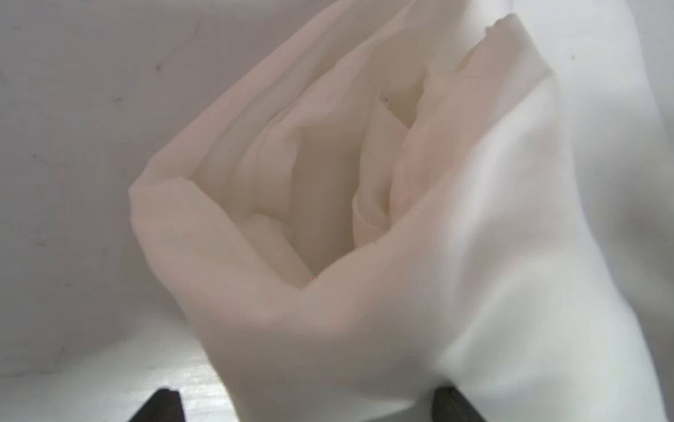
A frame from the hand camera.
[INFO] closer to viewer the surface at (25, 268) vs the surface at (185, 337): The surface at (25, 268).
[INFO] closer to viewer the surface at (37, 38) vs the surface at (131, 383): The surface at (37, 38).
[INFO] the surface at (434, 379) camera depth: 3.6 inches.
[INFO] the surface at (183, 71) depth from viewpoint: 4.2 inches.
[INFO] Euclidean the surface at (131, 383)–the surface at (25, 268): 1.7 inches.
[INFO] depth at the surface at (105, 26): 3.7 inches.
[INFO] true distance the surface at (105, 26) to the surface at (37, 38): 0.6 inches.
